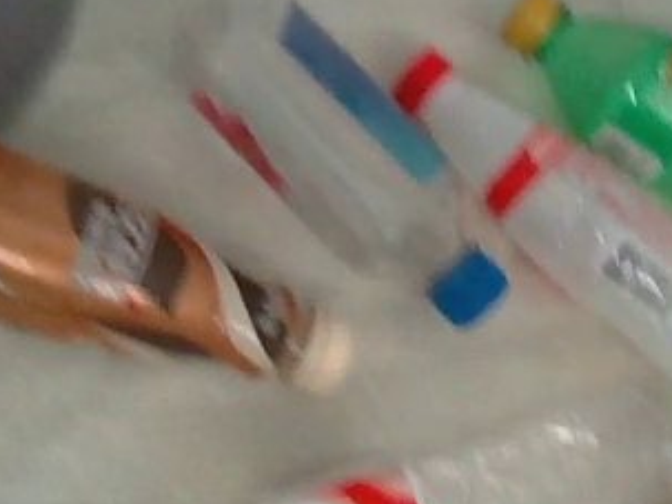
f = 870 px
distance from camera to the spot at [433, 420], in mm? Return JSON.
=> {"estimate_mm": 368}
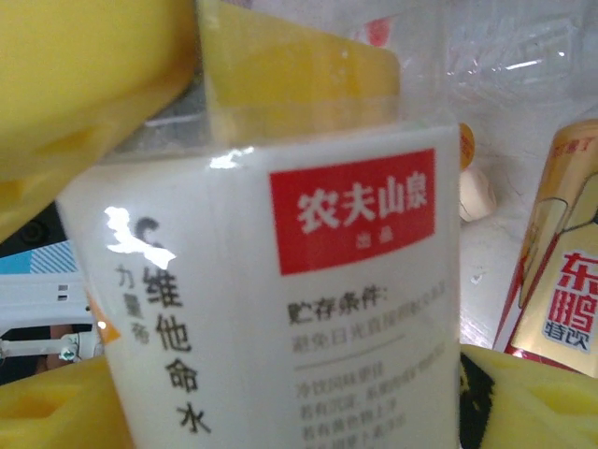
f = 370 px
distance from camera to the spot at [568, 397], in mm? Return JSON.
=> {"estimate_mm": 70}
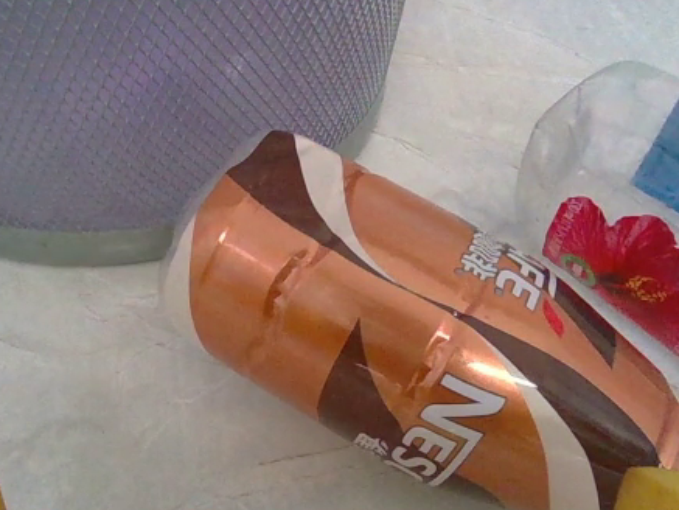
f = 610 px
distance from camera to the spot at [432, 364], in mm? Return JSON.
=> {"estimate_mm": 117}
